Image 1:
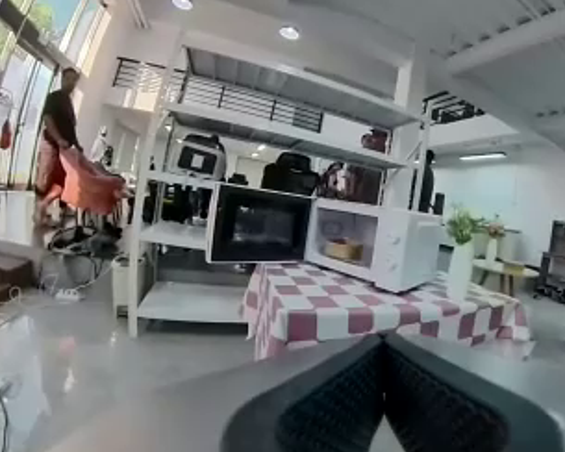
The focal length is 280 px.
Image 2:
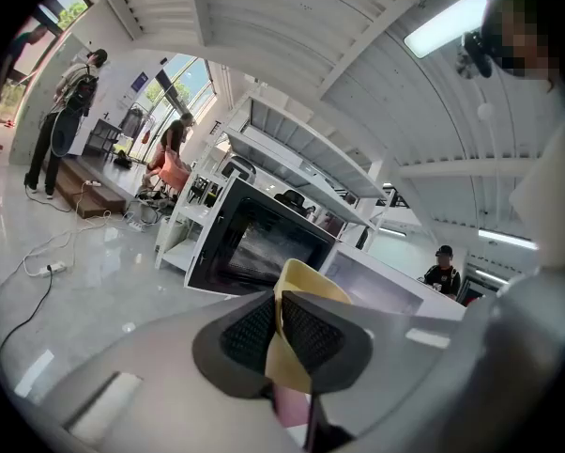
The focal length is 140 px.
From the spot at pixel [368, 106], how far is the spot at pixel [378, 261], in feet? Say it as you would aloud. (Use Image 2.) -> Seven feet
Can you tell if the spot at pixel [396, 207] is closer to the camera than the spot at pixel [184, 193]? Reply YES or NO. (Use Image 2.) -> NO
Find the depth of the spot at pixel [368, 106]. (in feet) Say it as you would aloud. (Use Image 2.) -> Five feet
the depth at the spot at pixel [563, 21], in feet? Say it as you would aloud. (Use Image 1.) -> Four feet
